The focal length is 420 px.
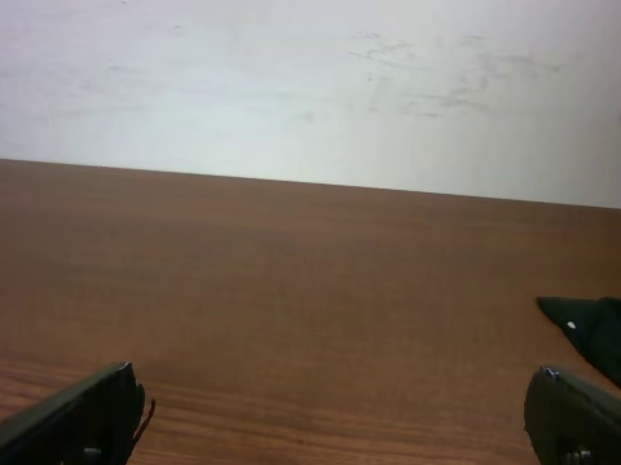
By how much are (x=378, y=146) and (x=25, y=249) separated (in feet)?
1.46

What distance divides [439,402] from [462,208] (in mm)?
341

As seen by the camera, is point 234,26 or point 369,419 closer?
point 369,419

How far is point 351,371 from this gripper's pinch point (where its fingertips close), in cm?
23.6

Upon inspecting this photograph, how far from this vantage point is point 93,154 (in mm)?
657

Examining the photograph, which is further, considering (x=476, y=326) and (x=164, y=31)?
(x=164, y=31)

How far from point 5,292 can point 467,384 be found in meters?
0.41

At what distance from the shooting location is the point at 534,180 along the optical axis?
587 millimetres

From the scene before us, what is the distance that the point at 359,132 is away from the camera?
588 mm

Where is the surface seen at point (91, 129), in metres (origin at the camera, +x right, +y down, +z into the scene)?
(-0.324, -0.153, 0.637)

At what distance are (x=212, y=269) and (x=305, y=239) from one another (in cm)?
11.3

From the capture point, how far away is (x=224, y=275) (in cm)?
42.4

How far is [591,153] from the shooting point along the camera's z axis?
558 millimetres

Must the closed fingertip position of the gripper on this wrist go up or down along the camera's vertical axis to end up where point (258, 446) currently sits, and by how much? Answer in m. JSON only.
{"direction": "down", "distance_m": 0.100}

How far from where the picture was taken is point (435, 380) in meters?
0.31

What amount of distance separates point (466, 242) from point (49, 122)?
2.024 feet

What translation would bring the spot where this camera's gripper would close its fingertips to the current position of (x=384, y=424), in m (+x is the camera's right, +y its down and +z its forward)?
(0.045, 0.094, 0.184)

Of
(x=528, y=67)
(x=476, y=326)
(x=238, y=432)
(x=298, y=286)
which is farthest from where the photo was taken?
(x=528, y=67)

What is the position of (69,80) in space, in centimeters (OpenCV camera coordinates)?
(-33.9, -21.4, 60.5)

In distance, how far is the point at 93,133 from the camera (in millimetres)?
640

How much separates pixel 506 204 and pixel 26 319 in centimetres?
57.6

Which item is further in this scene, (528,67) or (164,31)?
(164,31)

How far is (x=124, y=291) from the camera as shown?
399 mm

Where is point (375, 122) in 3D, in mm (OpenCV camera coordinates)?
(92, -153, 578)

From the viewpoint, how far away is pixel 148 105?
1.994 feet

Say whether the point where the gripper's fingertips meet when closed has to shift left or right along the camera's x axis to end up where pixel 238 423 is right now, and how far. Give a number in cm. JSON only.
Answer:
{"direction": "left", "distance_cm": 5.2}

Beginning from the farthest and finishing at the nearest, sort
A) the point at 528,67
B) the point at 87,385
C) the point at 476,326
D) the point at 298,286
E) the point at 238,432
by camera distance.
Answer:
the point at 528,67
the point at 298,286
the point at 476,326
the point at 238,432
the point at 87,385
